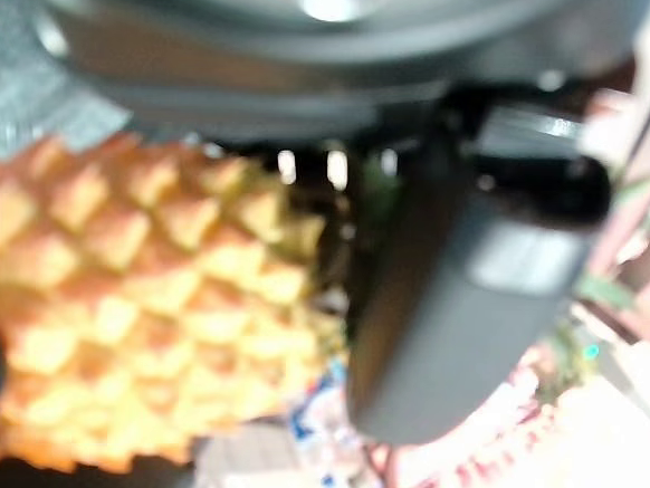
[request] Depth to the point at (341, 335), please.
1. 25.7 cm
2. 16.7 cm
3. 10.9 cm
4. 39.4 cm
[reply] 3
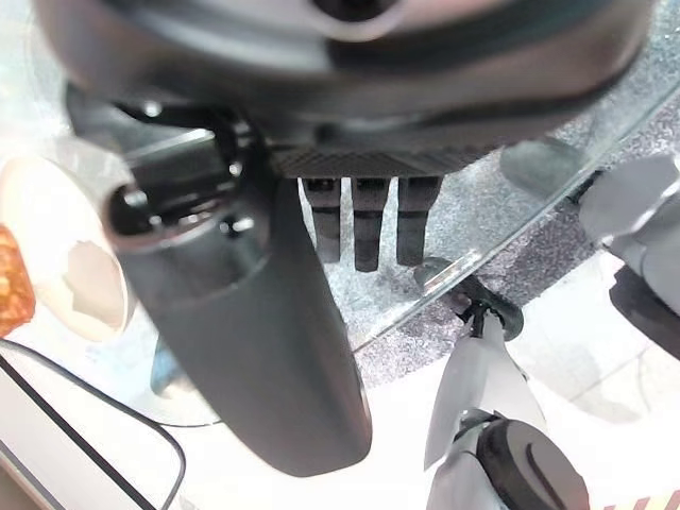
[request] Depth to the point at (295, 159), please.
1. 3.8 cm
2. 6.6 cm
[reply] 2
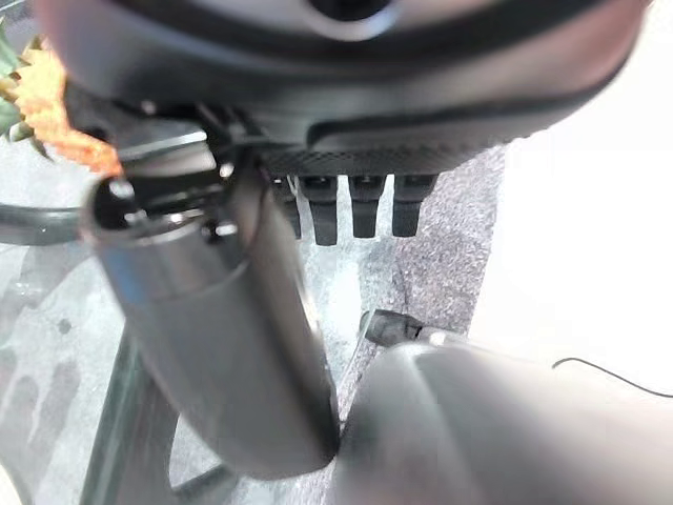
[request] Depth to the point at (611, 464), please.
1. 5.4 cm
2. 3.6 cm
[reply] 1
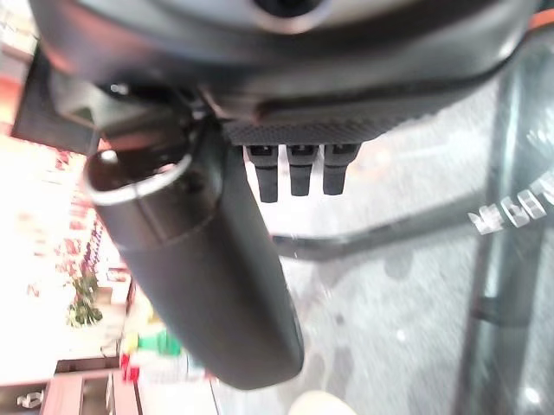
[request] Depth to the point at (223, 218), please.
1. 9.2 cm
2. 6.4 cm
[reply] 2
